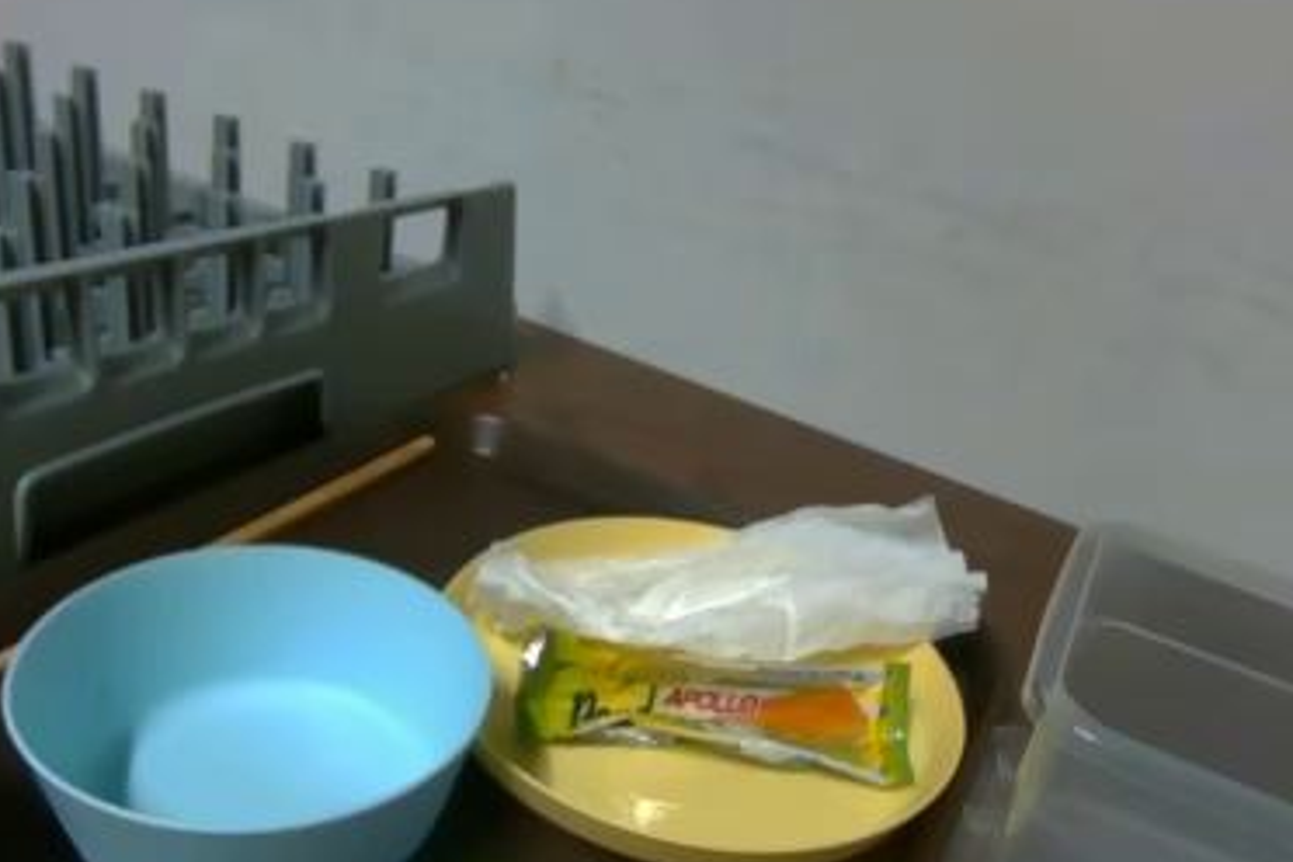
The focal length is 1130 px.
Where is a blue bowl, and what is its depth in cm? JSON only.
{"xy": [248, 689], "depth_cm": 34.5}
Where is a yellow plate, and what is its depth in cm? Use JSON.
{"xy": [696, 811], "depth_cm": 34.9}
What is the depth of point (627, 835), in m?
0.325
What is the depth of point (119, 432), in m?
0.407
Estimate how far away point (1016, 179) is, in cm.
55.2
